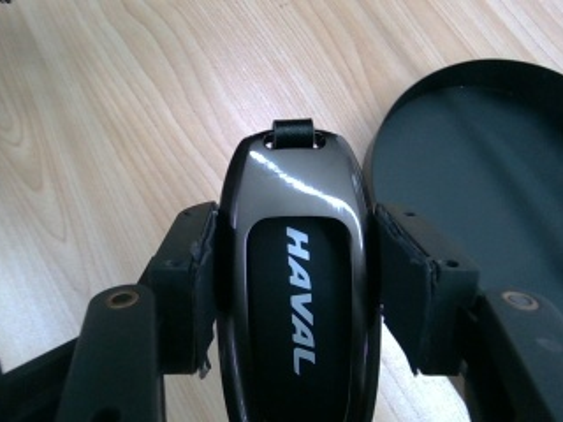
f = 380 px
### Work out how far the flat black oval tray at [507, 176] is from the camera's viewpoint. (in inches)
9.8

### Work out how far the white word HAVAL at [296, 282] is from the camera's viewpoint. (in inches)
3.4

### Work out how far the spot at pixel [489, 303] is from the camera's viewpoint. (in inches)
2.6

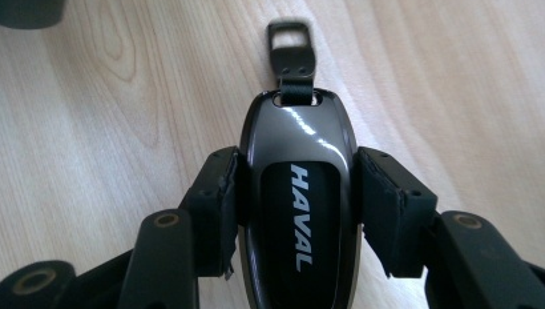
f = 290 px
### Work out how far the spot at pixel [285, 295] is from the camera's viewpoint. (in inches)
3.4

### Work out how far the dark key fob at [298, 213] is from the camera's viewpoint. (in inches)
3.3

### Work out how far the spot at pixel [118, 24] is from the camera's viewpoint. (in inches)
5.9

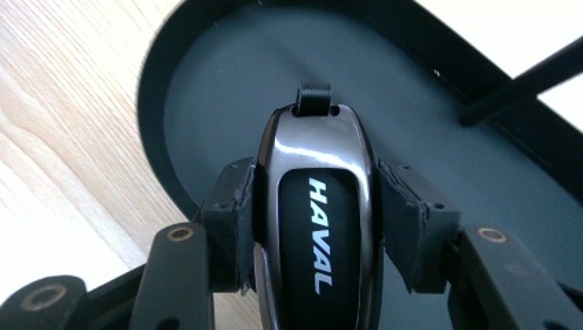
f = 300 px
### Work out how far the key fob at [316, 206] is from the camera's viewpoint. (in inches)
3.4

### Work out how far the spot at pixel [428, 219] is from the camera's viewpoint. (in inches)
2.7

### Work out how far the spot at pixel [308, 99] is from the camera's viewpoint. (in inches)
3.8

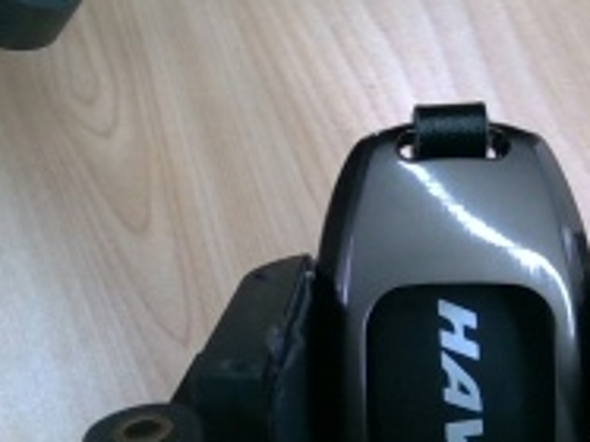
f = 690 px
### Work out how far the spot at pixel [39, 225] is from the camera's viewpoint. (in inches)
9.5

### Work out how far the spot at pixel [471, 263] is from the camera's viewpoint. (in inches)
3.3

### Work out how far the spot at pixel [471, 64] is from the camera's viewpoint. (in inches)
9.0

